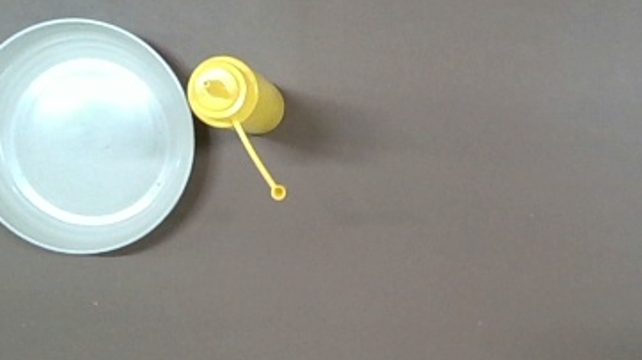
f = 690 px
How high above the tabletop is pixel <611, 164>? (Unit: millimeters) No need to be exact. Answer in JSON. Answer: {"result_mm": 0}
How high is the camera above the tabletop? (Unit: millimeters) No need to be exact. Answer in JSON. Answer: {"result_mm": 605}
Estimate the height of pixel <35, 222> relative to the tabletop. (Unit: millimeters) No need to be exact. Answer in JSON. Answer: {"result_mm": 17}
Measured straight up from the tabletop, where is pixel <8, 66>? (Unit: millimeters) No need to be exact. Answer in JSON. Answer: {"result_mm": 18}
